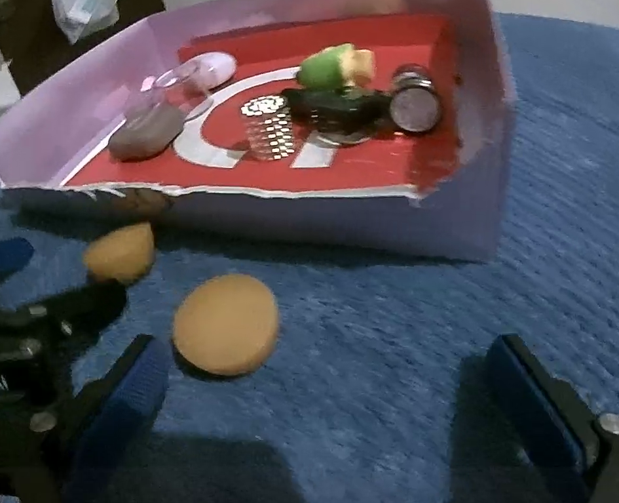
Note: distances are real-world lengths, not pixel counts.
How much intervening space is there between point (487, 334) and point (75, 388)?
162mm

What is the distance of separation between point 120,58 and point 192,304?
306 millimetres

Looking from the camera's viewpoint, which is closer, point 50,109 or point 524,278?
point 524,278

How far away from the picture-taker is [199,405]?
130mm

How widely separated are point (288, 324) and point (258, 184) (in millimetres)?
87

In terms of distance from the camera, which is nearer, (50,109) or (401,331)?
(401,331)

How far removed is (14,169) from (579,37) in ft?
1.675

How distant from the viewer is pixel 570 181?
16.3 centimetres

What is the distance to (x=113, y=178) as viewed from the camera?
0.246m

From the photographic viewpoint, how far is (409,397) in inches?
4.66

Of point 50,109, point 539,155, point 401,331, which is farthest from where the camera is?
point 50,109

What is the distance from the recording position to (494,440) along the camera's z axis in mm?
102

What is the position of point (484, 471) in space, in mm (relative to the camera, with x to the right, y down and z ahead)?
(50, 65, 96)

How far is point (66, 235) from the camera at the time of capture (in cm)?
21.6

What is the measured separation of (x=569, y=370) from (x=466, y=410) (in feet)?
0.126

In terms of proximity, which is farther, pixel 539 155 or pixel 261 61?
pixel 261 61

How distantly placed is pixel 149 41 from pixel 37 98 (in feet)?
0.471

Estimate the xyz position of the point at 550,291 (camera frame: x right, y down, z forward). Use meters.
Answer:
(0.089, 0.016, 0.129)

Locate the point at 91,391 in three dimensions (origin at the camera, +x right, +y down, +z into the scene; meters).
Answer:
(-0.052, 0.034, 0.081)

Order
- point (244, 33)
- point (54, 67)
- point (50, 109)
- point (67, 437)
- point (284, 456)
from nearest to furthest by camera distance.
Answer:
point (67, 437) < point (284, 456) < point (50, 109) < point (244, 33) < point (54, 67)

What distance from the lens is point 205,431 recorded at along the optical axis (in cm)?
12.3

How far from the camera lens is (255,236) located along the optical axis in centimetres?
17.3

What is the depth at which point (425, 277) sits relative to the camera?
0.147 metres
